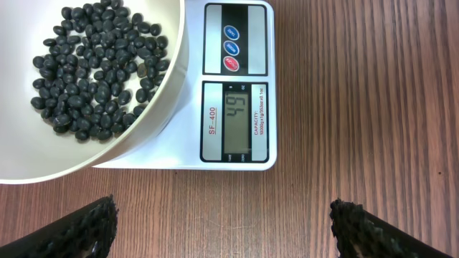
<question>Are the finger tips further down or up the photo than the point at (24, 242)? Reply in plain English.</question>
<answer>In the photo, the finger tips appear further up.</answer>
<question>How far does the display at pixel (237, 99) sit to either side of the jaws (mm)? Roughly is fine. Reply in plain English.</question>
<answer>Probably 6 millimetres to the right.</answer>
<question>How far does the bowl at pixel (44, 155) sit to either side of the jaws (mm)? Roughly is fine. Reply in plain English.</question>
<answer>Probably 129 millimetres to the left.</answer>
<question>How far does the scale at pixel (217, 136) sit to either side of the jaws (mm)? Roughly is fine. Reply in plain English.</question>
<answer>Probably 10 millimetres to the left.</answer>
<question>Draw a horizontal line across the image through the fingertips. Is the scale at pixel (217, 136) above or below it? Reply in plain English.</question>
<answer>In the image, the scale at pixel (217, 136) is above the fingertips.</answer>
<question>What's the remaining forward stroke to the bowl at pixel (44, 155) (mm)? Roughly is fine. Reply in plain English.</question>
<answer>65 millimetres.</answer>
